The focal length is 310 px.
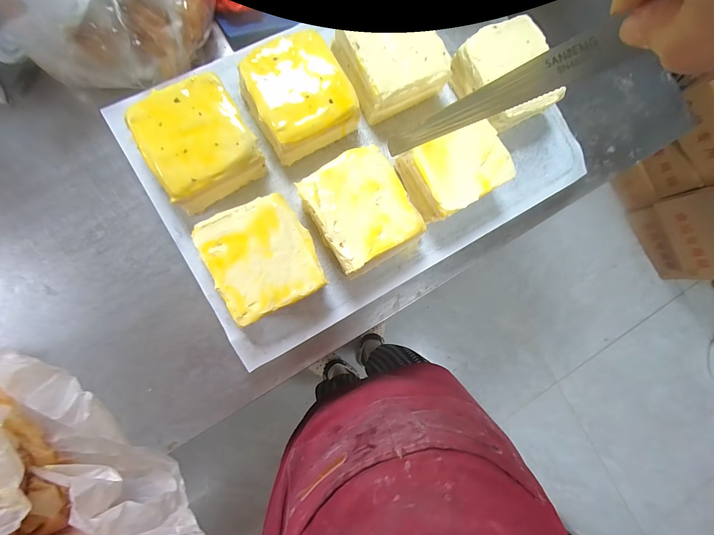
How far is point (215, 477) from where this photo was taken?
107.8 centimetres

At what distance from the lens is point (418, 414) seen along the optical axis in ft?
1.38

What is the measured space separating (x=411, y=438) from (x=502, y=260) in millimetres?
1071

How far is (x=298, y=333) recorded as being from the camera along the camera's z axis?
0.41m

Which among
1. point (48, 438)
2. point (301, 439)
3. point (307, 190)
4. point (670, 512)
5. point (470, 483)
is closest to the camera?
point (48, 438)

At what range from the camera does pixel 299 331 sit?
0.41 metres

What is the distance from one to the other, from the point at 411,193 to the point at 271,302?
23.6cm

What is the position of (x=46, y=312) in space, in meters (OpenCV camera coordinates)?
(-0.406, 0.058, 0.400)

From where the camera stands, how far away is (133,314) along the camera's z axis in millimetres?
419

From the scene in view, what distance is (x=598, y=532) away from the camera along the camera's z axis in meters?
1.19

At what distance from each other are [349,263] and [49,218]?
40.1cm

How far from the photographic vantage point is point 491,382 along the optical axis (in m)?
1.22

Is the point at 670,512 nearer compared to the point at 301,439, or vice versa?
the point at 301,439

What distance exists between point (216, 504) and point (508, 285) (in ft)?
4.50

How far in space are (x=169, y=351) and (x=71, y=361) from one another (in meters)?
0.11

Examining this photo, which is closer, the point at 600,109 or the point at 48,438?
the point at 48,438

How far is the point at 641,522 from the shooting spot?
120.6cm

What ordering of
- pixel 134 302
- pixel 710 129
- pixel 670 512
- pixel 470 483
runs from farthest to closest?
pixel 670 512
pixel 710 129
pixel 134 302
pixel 470 483

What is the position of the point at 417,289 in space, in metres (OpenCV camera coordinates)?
(0.094, 0.034, 0.473)

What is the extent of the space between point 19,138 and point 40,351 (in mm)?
283

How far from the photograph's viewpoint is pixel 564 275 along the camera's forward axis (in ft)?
4.27

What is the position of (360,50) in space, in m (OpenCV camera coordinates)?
(0.004, -0.268, 0.377)

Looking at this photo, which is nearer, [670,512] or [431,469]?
[431,469]
